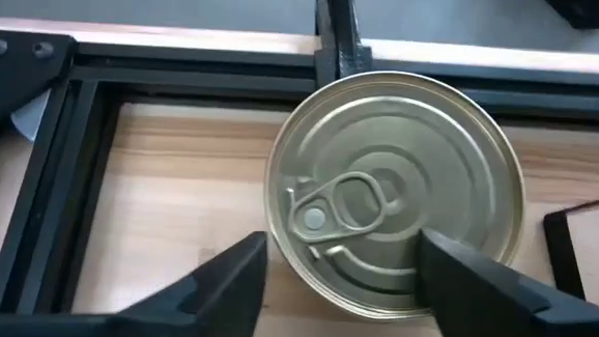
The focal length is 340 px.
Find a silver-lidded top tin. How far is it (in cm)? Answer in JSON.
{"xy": [393, 164], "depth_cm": 11.3}
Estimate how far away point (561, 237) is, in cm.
14.6
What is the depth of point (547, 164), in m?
0.16
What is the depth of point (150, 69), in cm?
14.8
